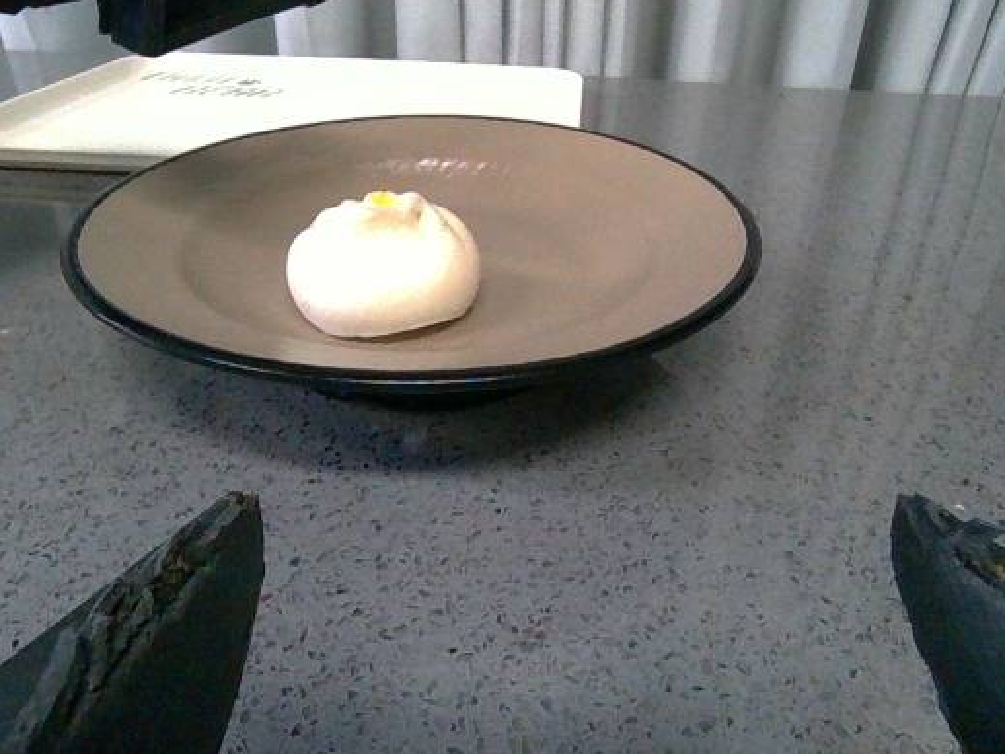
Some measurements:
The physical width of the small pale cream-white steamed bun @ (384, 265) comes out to 5.7cm.
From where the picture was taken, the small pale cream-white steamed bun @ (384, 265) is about 21.8cm away.
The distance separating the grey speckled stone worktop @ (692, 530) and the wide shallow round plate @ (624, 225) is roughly 13.0cm.
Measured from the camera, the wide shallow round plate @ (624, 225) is 29.2cm away.
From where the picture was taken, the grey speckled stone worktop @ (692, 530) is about 20.0cm away.
